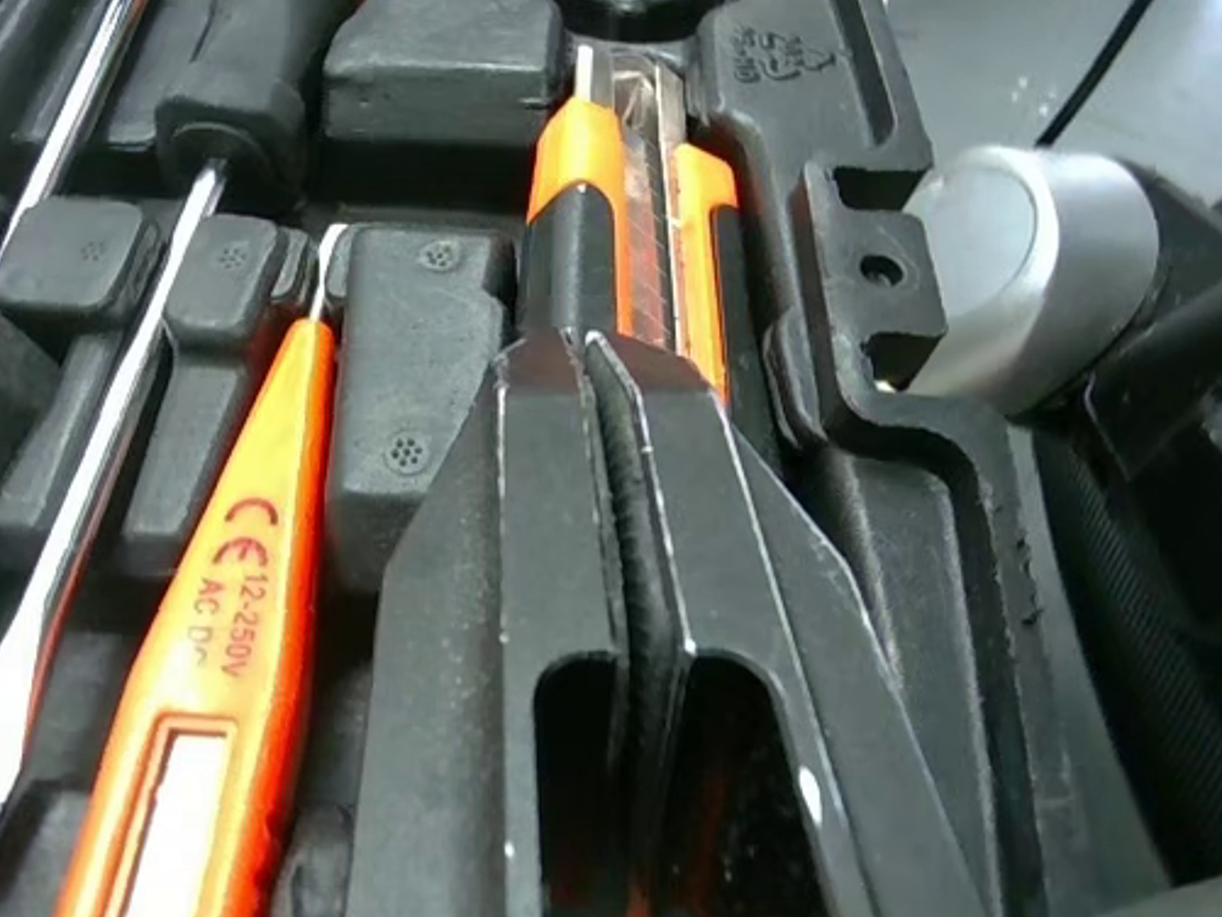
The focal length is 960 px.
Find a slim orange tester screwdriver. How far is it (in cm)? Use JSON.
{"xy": [179, 852], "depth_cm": 7.7}
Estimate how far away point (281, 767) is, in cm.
8.3
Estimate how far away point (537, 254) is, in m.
0.11
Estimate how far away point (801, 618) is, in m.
0.06
